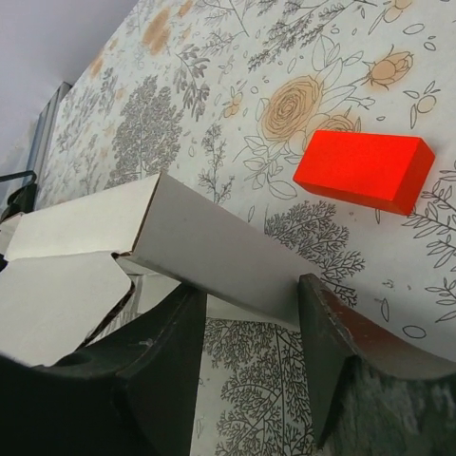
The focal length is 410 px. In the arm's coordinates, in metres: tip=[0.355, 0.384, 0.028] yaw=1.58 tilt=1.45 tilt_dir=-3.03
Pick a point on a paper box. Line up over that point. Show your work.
Paper box: at (140, 228)
Where the gripper would land: (252, 283)
Offset right in the image ≈ 0.008 m (as if seen from straight overhead; perspective puts the point's pixel left of the landing spot)
Offset up in the image ≈ -0.004 m
Image right, in the arm's axes = (cos(yaw), sin(yaw)) = (cos(1.58), sin(1.58)) = (-0.009, 1.000)
Image up, in the arm's axes = (-sin(yaw), cos(yaw)) = (-1.000, -0.009)
Move = offset right * image right + offset up * image up = 0.008 * (-0.009, 1.000) + (-0.004) * (-1.000, -0.009) = (0.004, 0.008) m
Target = tip + move = (0.355, 0.384) + (0.004, 0.008) = (0.359, 0.392) m
Distance to move = sqrt(0.004^2 + 0.008^2) = 0.009 m
Lined up to begin with (within 0.02 m)? 0.009 < 0.02, so yes
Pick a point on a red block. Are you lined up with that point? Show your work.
Red block: at (361, 168)
Where the gripper would land: (252, 283)
Offset right in the image ≈ 0.044 m
Offset up in the image ≈ 0.037 m
Image right, in the arm's axes = (cos(yaw), sin(yaw)) = (cos(1.58), sin(1.58)) = (-0.009, 1.000)
Image up, in the arm's axes = (-sin(yaw), cos(yaw)) = (-1.000, -0.009)
Move = offset right * image right + offset up * image up = 0.044 * (-0.009, 1.000) + 0.037 * (-1.000, -0.009) = (-0.037, 0.044) m
Target = tip + move = (0.355, 0.384) + (-0.037, 0.044) = (0.318, 0.428) m
Distance to move = sqrt((-0.037)^2 + 0.044^2) = 0.057 m
Lined up (within 0.02 m)? 0.057 >= 0.02, so no
